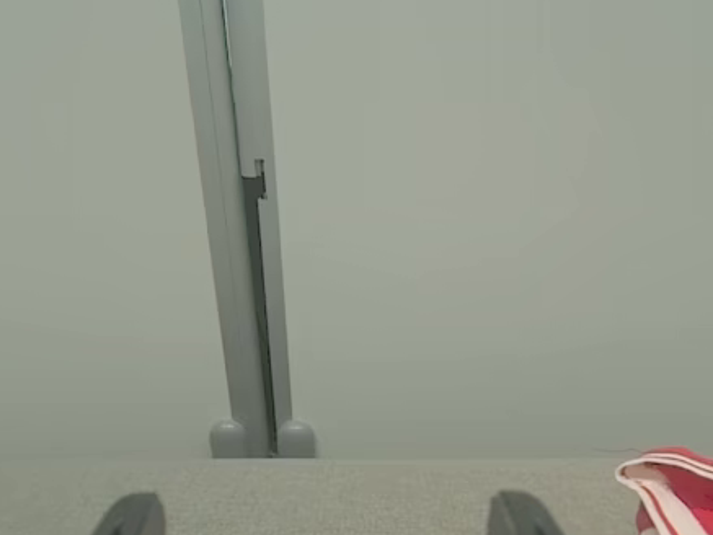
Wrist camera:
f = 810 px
Prompt: Camera-to-spot at pixel (271, 335) range? No need to be exact. Spell it out.
Response: eighty-three centimetres

Prompt: The spot at pixel (666, 154) is how far from the camera? No need to be exact. Spell it out.
Response: seventy-five centimetres

Prompt: The spot at pixel (694, 178) — depth? No need to be exact. Spell it out.
Response: seventy-five centimetres

Prompt: Say whether the spot at pixel (441, 25) is located less than 45 centimetres from the camera that shot this.
Response: no

Prompt: the depth at the spot at pixel (253, 403)? No need to be exact. Spell it out.
Response: eighty-five centimetres

Prompt: dist the spot at pixel (441, 25) to the spot at pixel (664, 191)? No need to be exact. Spell it out.
Response: twenty-five centimetres

Prompt: Camera distance of the spot at pixel (240, 90)? No need to be exact. Spell it out.
Response: seventy-seven centimetres

